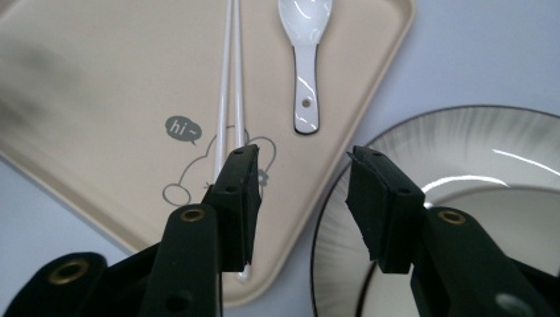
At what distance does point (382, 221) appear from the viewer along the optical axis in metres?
0.078

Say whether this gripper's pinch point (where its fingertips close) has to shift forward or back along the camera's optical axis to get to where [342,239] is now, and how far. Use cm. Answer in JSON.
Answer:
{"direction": "forward", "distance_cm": 4.5}

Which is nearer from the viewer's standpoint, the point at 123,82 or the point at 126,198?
the point at 126,198

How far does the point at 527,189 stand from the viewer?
0.528 ft

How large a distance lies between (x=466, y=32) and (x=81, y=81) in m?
0.316

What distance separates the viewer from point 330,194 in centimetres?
15.2

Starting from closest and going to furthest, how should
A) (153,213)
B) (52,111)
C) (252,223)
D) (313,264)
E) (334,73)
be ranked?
(252,223)
(313,264)
(153,213)
(334,73)
(52,111)

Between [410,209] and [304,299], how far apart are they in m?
0.116

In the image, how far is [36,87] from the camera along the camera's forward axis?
25.0cm

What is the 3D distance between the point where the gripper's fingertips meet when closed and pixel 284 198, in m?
0.073

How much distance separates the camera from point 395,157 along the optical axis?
6.65 inches

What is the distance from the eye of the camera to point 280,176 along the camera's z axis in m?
0.189

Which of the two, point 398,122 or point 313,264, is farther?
point 398,122

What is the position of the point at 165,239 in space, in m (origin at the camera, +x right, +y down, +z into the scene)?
(-0.025, 0.018, 0.063)

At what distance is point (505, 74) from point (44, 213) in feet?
1.123

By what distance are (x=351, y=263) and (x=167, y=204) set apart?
125 mm

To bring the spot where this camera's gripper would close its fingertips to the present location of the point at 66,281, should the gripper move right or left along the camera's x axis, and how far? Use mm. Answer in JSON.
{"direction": "left", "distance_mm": 49}

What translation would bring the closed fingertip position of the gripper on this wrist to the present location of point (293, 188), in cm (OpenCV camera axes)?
(0.1, 1.0, 7.2)

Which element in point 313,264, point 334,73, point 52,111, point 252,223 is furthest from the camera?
point 52,111

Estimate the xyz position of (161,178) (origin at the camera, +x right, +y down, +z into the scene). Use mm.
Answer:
(-82, 14, 201)

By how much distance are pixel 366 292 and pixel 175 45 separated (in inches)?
9.33

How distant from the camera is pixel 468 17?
218mm

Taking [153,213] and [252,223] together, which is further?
[153,213]

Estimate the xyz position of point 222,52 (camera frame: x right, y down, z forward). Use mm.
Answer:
(-46, -88, 234)

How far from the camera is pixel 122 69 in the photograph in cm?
24.4

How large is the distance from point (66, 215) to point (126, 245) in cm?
6.1

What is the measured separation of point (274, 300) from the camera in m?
0.166
